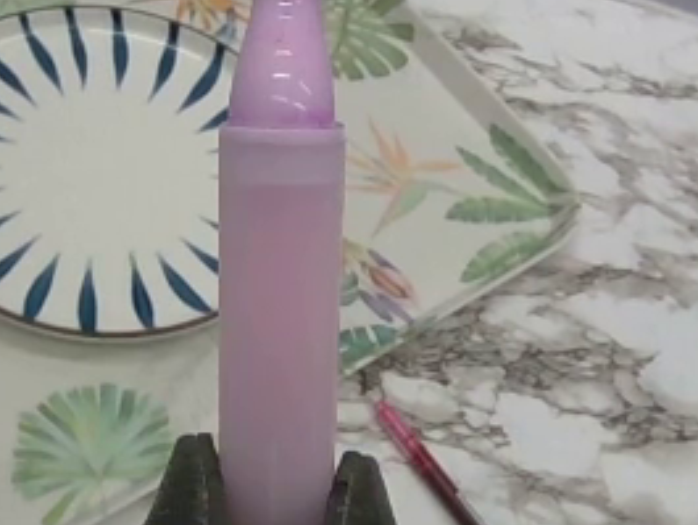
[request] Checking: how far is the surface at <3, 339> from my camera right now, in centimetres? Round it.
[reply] That's 45 cm.
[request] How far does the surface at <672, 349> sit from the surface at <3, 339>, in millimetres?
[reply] My estimate is 342 mm.
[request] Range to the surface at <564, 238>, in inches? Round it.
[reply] Somewhere near 22 in.
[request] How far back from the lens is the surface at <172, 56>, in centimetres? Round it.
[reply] Approximately 56 cm.
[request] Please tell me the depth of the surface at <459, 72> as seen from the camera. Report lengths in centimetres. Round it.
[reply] It's about 62 cm away.
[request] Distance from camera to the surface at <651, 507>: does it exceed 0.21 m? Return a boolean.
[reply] True
